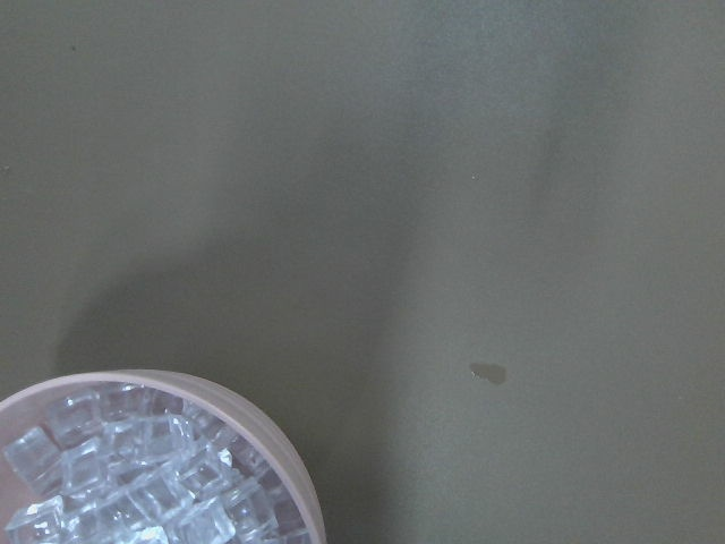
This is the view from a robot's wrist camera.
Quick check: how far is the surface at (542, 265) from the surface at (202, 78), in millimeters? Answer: around 236 mm
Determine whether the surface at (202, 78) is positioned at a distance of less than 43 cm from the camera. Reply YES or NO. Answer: YES
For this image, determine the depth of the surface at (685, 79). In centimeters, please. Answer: around 29.6 cm
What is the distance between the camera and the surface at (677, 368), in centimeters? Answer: around 30.7 cm
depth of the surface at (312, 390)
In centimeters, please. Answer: around 32.9 cm
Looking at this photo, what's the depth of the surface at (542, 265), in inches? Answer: around 12.2 in
